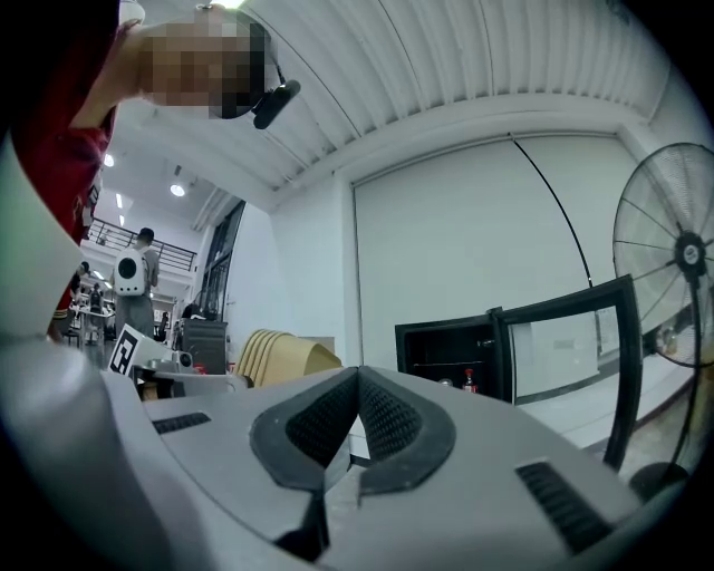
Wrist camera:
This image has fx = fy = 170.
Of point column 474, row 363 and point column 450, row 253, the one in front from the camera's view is point column 474, row 363.
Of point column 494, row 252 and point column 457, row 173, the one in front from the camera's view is point column 494, row 252.
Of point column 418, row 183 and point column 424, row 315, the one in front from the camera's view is point column 424, row 315.
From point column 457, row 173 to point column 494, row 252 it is 31.9 inches.
